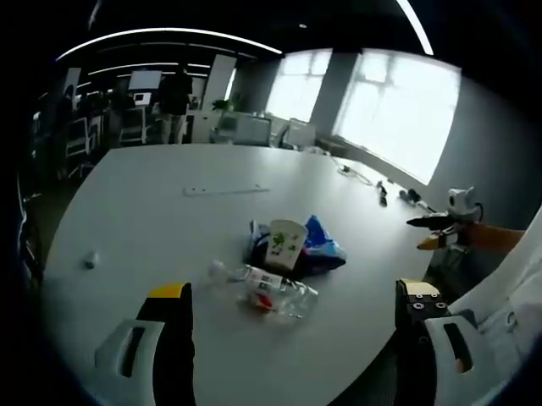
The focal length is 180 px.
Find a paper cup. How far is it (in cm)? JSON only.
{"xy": [286, 234], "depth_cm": 31.7}
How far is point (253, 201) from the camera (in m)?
0.541
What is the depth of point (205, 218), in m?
0.408
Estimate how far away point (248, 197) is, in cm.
55.5
